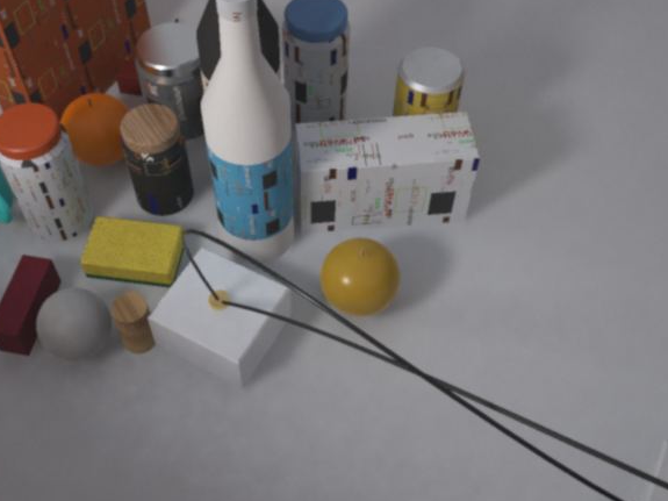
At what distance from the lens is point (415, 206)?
83.2 cm

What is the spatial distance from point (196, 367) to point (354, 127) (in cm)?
27.6

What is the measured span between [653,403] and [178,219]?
0.491 m

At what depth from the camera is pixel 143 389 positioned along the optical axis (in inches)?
29.22

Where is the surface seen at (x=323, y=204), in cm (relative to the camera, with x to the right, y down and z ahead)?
(-1.0, -4.6, 81.2)

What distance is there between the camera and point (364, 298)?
0.745 meters

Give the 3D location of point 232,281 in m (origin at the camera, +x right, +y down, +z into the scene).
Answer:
(-0.093, 0.029, 0.751)

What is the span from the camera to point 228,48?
630 millimetres

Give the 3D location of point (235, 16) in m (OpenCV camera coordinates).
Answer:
(-0.073, -0.172, 0.604)

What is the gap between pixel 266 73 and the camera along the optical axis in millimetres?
660

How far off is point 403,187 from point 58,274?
0.350 m

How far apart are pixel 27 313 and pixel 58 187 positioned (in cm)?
12.3

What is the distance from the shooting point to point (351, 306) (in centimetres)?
75.1

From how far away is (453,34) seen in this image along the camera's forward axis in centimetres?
103.2

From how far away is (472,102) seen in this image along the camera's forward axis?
0.963 meters

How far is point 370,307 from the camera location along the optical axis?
0.753m
